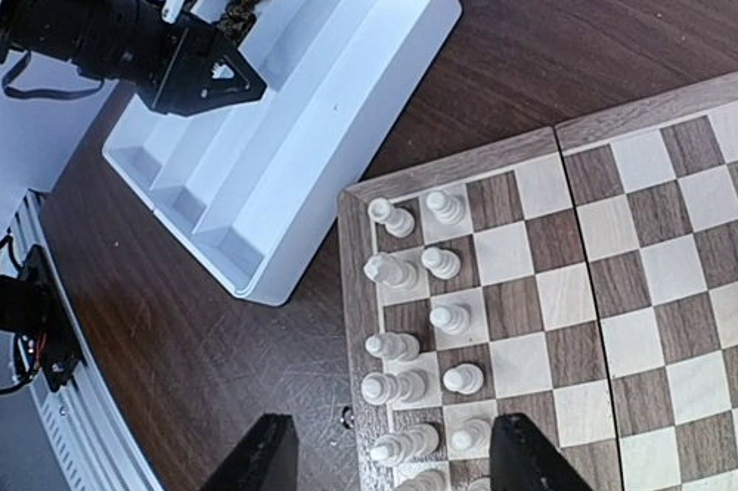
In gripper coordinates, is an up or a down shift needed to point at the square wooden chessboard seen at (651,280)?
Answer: down
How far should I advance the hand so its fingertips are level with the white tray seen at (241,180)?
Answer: 28.2 cm
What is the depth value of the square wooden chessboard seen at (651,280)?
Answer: 22.2 cm
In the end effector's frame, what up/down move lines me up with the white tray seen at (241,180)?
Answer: down 6.9 cm
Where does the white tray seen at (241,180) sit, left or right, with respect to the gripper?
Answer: left
